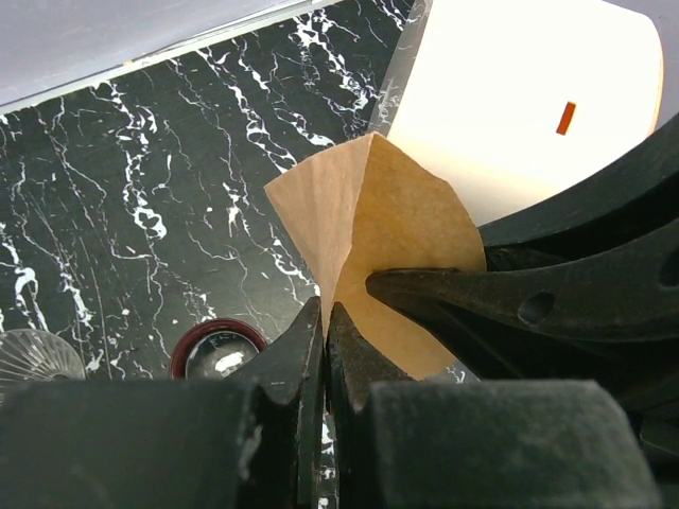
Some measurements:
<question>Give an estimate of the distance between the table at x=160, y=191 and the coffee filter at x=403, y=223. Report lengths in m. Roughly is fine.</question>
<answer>I'd say 0.39m.</answer>
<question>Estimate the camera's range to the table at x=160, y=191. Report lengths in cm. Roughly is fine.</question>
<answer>Close to 45cm.</answer>
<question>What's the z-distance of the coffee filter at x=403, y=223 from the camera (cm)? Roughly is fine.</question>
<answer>It's 13cm away.</answer>
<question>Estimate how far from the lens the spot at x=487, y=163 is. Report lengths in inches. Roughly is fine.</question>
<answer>About 11in from the camera.</answer>
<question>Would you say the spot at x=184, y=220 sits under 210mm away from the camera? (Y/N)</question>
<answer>N</answer>
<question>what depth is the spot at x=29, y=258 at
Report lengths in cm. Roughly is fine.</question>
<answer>Roughly 41cm from the viewpoint.</answer>
